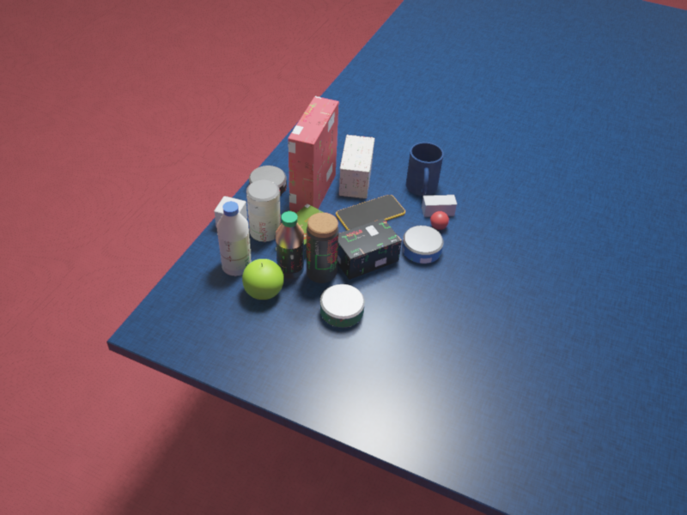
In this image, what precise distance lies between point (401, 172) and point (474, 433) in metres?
0.697

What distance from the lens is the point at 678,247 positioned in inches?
59.56

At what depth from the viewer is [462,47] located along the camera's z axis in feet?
6.783

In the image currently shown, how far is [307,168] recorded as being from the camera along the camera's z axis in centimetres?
142.8

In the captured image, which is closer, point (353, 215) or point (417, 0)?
point (353, 215)

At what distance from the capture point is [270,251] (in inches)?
57.32

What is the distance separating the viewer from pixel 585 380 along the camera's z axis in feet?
4.142

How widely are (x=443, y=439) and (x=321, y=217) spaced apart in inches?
18.18

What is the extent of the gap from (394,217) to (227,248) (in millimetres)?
393

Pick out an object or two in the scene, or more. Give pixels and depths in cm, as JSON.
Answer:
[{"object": "can", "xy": [422, 245], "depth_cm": 143.7}, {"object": "jar", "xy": [322, 247], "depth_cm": 131.8}, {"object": "box", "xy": [356, 166], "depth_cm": 153.4}, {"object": "bottle", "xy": [234, 239], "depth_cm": 133.1}]

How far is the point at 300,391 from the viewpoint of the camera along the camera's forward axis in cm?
122.2

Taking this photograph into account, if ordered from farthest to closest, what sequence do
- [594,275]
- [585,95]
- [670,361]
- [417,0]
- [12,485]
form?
1. [417,0]
2. [585,95]
3. [12,485]
4. [594,275]
5. [670,361]

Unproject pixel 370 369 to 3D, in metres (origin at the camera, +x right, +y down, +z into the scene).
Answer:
(0.049, 0.203, 1.260)

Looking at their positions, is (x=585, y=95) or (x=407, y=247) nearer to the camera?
(x=407, y=247)

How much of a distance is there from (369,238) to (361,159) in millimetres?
234

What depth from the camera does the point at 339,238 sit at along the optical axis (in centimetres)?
140.2

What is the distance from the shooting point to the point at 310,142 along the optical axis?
138.1 centimetres

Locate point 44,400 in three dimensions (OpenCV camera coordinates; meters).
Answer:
(-0.827, 0.395, 1.919)
